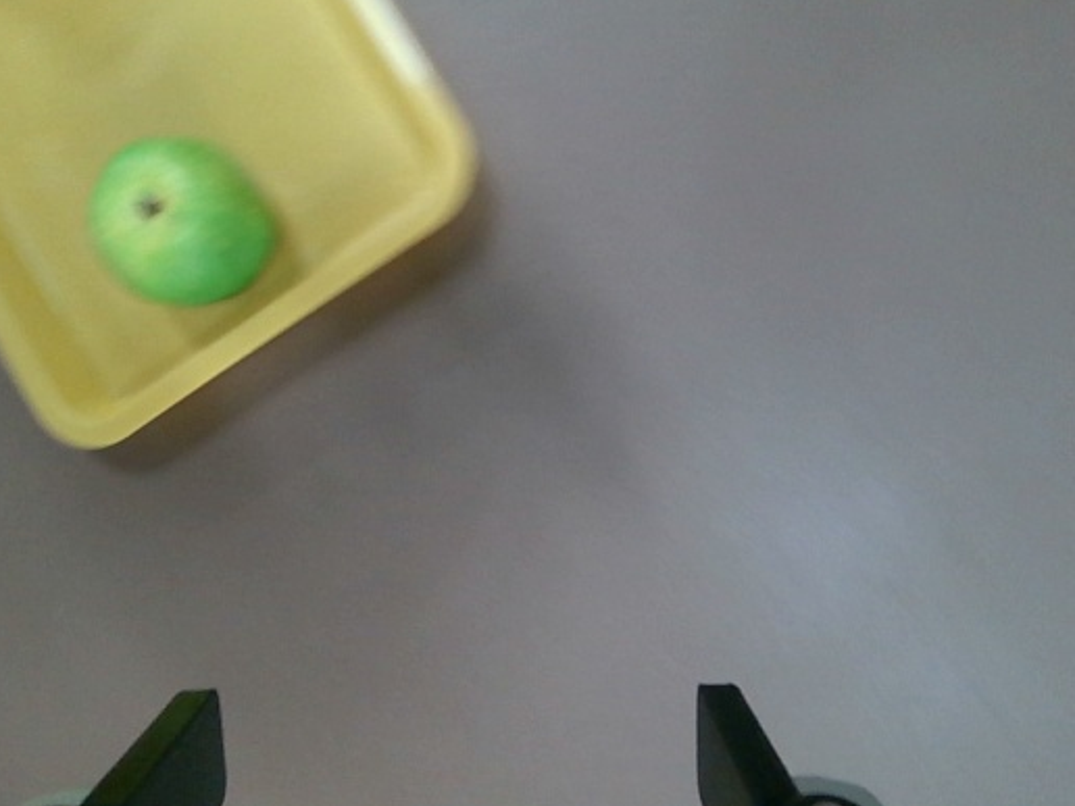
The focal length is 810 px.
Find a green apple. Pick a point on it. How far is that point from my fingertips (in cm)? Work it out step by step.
Where the fingertips would meet: at (460, 700), depth ≈ 16.4 cm
Green apple: at (182, 221), depth ≈ 35.5 cm
Forward = object depth - fingertip depth = 35.5 - 16.4 = 19.1 cm
Right of the fingertips ≈ -13.6 cm
Down from the fingertips ≈ -14.2 cm
Straight-line distance = √(forward² + right² + down²) = √(19.1² + (-13.6)² + (-14.2)²) = 27.4 cm
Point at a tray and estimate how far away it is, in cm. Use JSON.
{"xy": [238, 28], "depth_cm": 41.7}
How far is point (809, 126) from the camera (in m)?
0.38
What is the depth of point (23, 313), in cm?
42.6
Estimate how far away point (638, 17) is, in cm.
38.7
